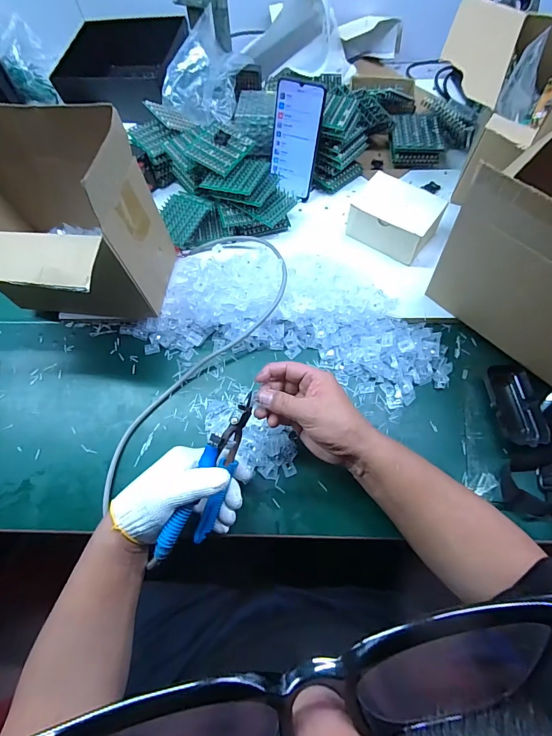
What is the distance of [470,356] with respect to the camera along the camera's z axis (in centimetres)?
53.2

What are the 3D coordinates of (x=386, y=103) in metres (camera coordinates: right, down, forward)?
(0.189, -0.451, 0.636)

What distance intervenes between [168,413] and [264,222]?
1.092 ft

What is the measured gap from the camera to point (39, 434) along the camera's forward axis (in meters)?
0.505

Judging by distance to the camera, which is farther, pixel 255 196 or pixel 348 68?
pixel 348 68

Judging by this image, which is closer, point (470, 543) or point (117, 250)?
point (470, 543)

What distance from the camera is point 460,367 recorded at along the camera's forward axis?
1.735 feet

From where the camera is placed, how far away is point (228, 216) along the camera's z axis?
594 mm

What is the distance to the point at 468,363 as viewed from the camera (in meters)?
0.530

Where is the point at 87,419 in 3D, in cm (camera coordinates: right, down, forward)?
(-25.9, 7.0, 51.1)

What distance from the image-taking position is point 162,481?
0.390 metres

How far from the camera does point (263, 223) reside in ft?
1.961

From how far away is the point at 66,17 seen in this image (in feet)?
2.569

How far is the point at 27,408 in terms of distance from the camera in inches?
20.46

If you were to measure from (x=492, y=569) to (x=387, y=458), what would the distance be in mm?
141

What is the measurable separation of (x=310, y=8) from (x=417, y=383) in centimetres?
70.3

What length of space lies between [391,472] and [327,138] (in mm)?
524

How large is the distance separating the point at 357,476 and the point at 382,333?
0.207m

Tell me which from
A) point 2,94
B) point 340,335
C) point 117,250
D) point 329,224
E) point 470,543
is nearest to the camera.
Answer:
point 470,543

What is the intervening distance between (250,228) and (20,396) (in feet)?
1.394

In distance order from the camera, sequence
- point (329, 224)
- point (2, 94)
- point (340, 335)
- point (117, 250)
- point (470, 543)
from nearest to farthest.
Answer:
point (470, 543), point (117, 250), point (340, 335), point (329, 224), point (2, 94)

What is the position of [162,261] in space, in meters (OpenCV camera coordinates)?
(-0.168, -0.157, 0.551)
